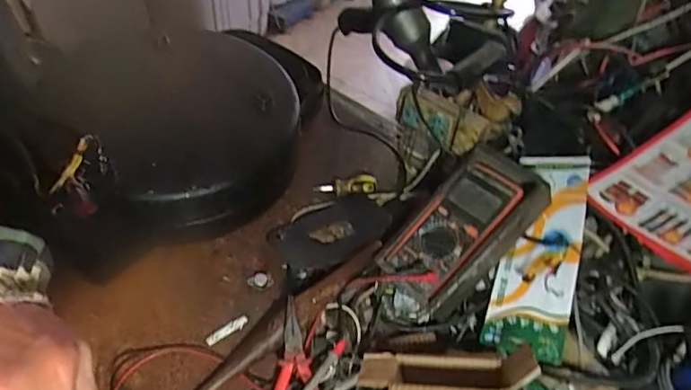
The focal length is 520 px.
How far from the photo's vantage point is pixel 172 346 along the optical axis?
583 mm

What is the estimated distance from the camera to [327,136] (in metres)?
0.816

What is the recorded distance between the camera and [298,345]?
1.819ft

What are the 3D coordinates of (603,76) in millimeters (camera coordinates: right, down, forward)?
(359, -164, 719)

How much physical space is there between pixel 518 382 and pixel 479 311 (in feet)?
0.579

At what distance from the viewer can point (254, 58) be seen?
753 mm

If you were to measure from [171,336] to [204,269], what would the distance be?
97 mm

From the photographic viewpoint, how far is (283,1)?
6.579 feet

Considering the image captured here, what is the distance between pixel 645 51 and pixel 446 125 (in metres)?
0.287

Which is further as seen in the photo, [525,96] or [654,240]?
[525,96]

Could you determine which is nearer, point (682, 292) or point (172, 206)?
point (172, 206)

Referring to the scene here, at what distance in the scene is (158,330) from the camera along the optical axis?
60.6 cm

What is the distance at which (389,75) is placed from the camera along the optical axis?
1.969m

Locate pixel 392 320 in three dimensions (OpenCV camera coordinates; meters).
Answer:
(0.057, 0.152, 0.627)

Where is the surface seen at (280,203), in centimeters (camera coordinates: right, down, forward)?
(-9.1, 1.2, 72.2)

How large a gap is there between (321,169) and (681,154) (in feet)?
1.622

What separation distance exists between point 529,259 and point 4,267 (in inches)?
20.44

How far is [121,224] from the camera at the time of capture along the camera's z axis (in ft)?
1.959

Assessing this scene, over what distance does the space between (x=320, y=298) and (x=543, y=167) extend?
0.315 meters

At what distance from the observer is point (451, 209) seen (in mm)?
635
